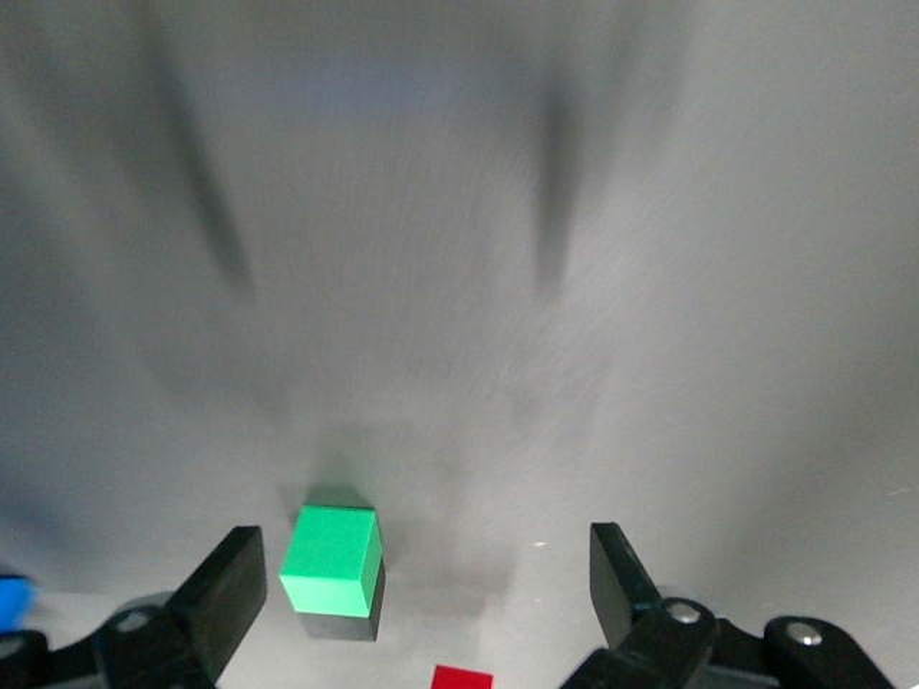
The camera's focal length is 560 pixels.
Measured across, the green cube at pixel (330, 570) comes to 4.3 cm.
As far as I can tell, the green cube at pixel (330, 570) is 23.0 cm from the camera.
